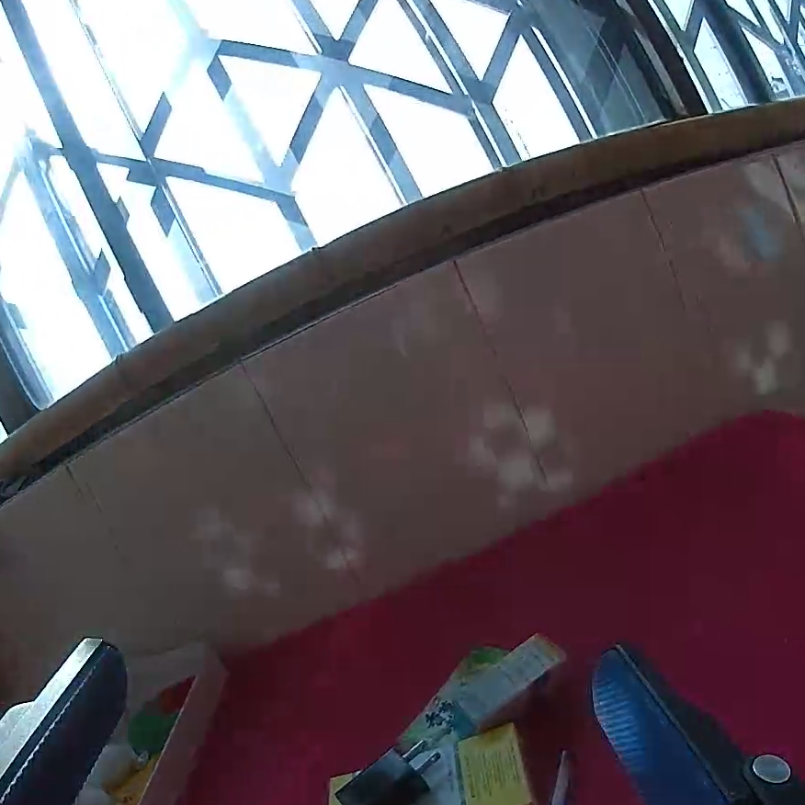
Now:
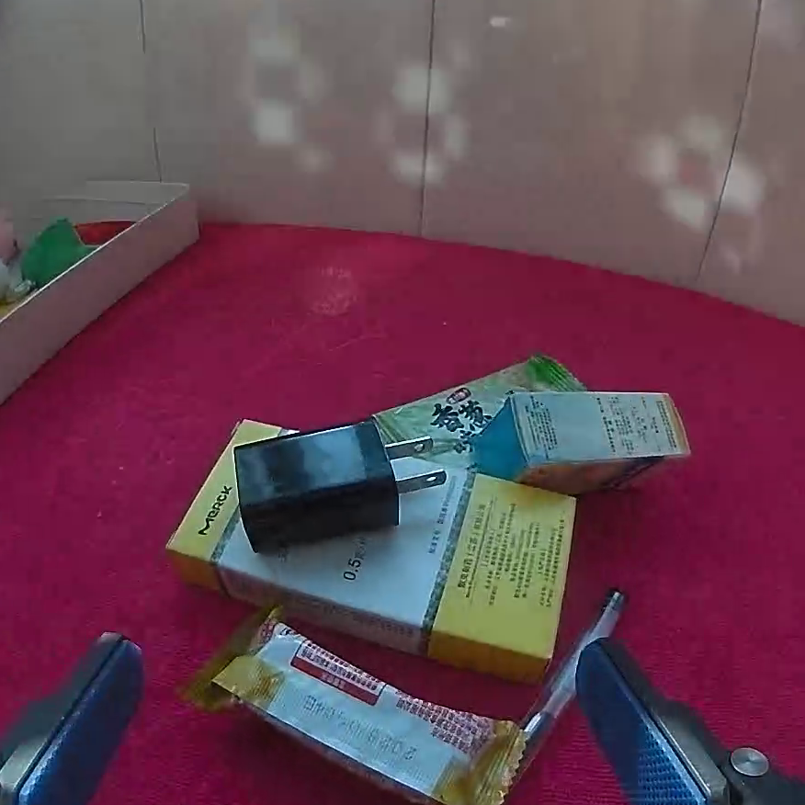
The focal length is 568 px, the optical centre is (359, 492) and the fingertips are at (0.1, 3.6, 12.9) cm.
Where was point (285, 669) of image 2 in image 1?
out of view
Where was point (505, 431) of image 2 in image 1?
[461, 713]
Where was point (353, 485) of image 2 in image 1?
[399, 781]
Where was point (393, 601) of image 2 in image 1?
out of view
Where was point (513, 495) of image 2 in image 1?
[479, 742]
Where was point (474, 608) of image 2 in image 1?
[484, 801]
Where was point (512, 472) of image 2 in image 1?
[473, 732]
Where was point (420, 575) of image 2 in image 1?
[452, 803]
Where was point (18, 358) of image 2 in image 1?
[168, 799]
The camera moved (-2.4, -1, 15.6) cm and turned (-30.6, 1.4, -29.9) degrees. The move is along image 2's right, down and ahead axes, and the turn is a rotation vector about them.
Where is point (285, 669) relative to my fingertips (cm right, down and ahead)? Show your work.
Match in image 1: out of view, so can't triangulate
Depth ≈ 13.4 cm
Right of the camera = (x - centre x) * depth / focal length = (285 - 359) * 13.4 / 568 = -1.7 cm
Down from the camera = (y - centre y) * depth / focal length = (669 - 492) * 13.4 / 568 = 4.2 cm
From the fingertips = (right, down, depth) - fingertips = (-1.7, 4.2, 13.4) - (0.1, 3.6, 12.9) = (-1.8, 0.6, 0.5) cm
Is that point where the fingertips would close? yes
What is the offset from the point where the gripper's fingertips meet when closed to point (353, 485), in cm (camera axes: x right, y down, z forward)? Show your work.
Match in image 1: (399, 781)
Lens distortion: too large to triangulate
Depth ≈ 14.9 cm
Right of the camera = (x - centre x) * depth / focal length = (353 - 359) * 14.9 / 568 = -0.2 cm
Down from the camera = (y - centre y) * depth / focal length = (485 - 492) * 14.9 / 568 = -0.2 cm
From the fingertips = (right, down, depth) - fingertips = (-0.2, -0.2, 14.9) - (0.1, 3.6, 12.9) = (-0.3, -3.8, 2.0) cm
Is that point where the fingertips would close? no
